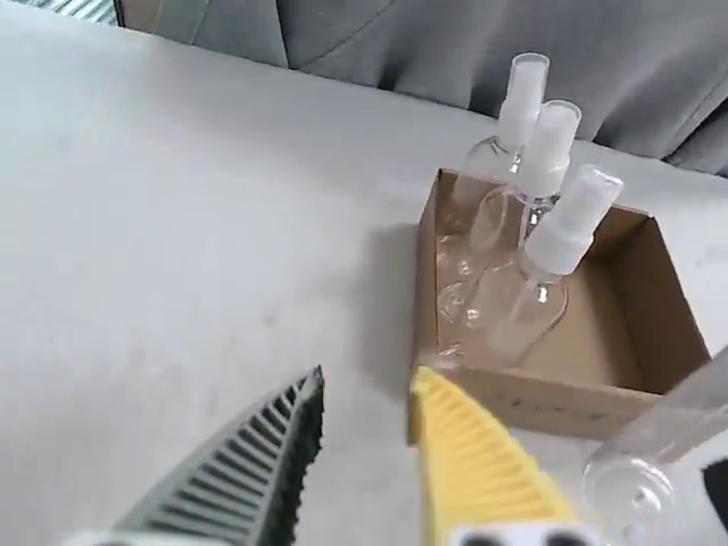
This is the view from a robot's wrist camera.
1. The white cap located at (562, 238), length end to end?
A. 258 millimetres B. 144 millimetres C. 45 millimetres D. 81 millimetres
C.
